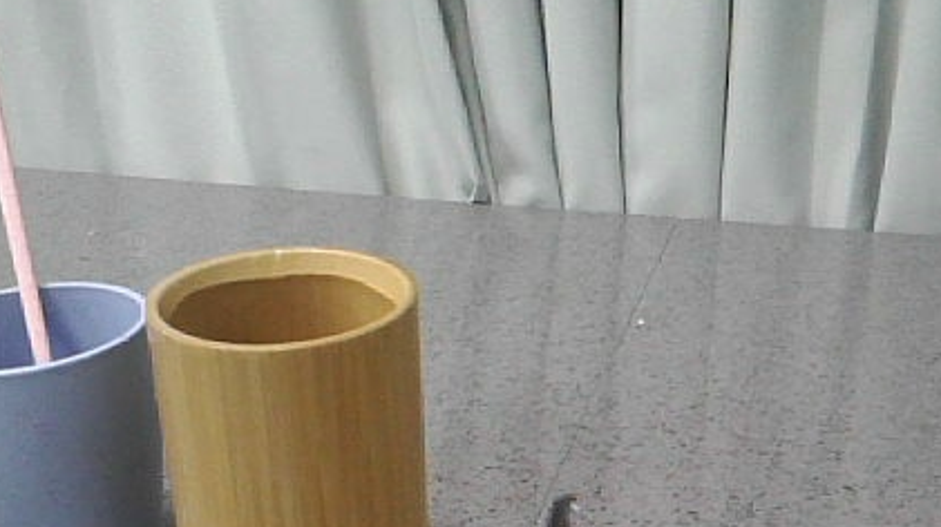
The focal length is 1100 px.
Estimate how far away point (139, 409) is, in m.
0.385
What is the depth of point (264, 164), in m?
0.903
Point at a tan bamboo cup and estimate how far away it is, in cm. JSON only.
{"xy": [282, 347], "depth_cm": 30.6}
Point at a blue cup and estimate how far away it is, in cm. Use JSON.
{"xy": [48, 447], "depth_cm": 36.0}
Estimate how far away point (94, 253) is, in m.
0.762
